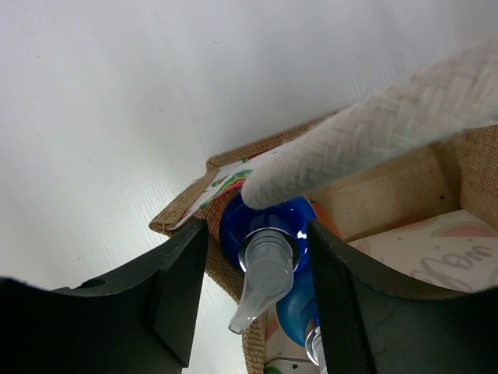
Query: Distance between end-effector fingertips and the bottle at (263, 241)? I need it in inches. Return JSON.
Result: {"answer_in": 0.6}
